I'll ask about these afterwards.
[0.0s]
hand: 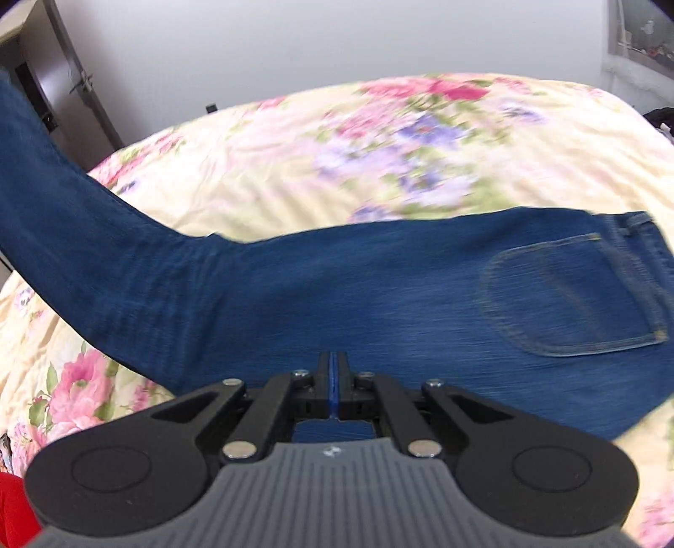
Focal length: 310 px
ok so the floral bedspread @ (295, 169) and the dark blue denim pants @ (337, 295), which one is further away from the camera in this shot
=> The floral bedspread
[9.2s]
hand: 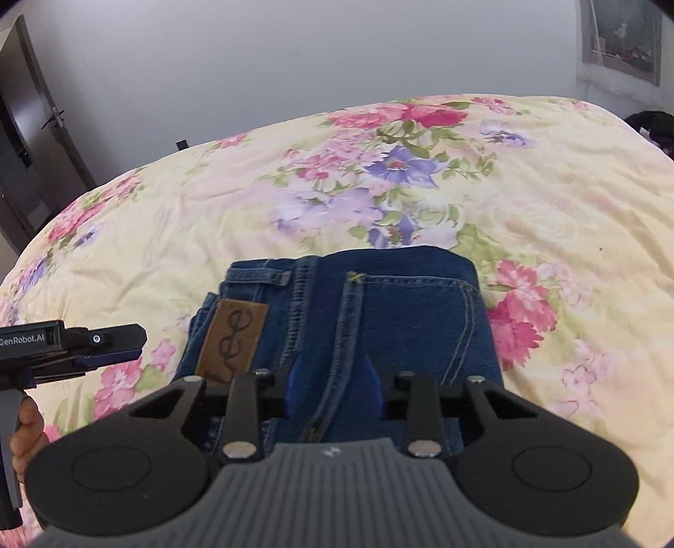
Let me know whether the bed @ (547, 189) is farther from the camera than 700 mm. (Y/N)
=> N
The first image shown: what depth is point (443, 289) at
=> 276 mm
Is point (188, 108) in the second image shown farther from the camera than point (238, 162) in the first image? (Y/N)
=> Y
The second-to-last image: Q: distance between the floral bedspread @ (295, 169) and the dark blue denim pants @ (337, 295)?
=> 248 mm
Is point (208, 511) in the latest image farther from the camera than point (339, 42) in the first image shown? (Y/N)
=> N
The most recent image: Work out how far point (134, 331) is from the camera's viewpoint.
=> 183 mm
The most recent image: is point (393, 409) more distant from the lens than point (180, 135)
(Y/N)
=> N
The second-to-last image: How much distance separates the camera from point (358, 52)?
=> 1356 mm
